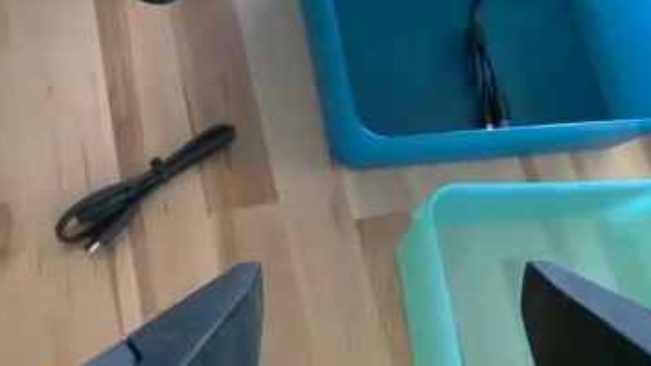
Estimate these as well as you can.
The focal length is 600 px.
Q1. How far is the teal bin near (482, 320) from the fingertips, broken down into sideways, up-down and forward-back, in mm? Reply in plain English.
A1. 75 mm right, 160 mm down and 229 mm forward in the gripper frame.

